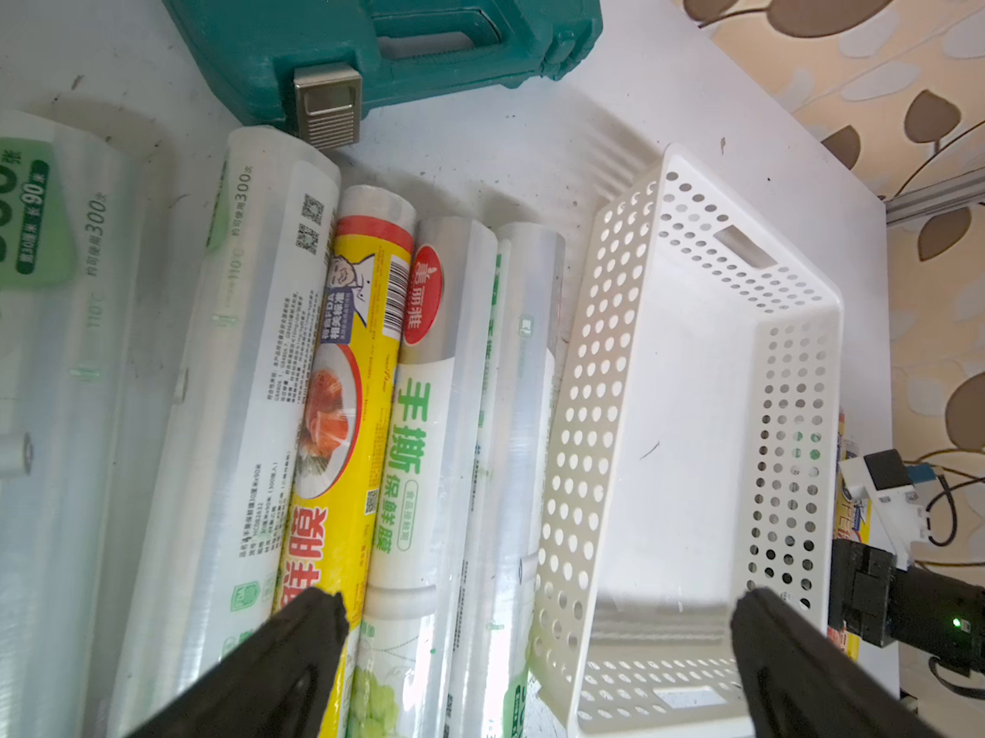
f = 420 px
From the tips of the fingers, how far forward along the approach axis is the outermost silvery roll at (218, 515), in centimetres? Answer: 6.0 cm
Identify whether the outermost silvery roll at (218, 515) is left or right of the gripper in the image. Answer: left
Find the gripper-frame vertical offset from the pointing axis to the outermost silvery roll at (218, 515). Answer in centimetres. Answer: down: 3.3 cm
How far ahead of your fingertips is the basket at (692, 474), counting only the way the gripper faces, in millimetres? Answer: 237 mm
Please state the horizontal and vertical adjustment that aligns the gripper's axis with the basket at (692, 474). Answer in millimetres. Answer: right: 139 mm; down: 161 mm
